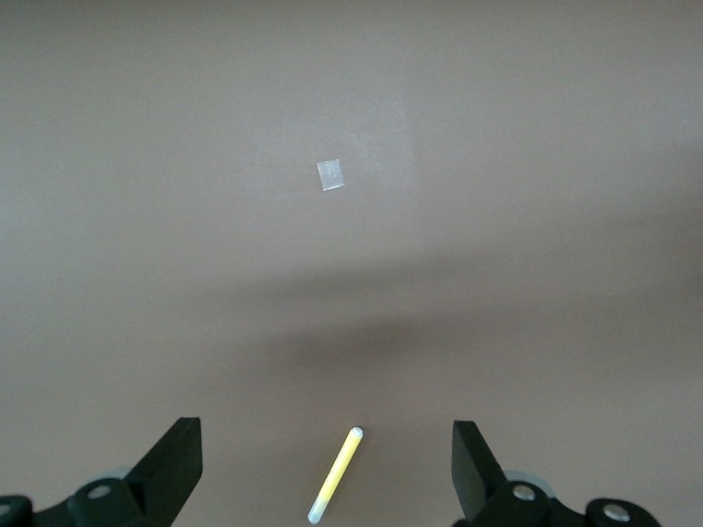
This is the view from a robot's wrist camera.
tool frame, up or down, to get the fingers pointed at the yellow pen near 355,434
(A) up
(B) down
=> B
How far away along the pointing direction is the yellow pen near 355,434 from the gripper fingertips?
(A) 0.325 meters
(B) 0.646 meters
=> A
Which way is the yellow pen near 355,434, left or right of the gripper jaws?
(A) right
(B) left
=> A
